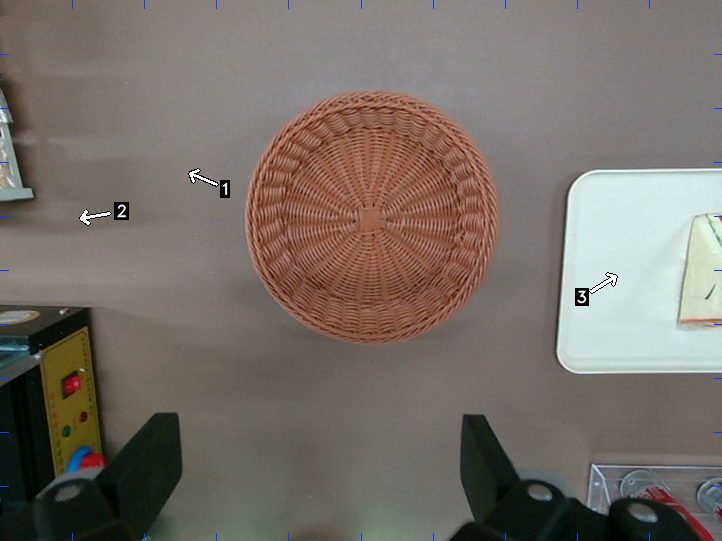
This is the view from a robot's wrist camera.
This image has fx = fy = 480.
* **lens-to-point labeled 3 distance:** 61.2 cm
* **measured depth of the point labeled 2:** 61.9 cm
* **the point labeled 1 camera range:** 60.3 cm
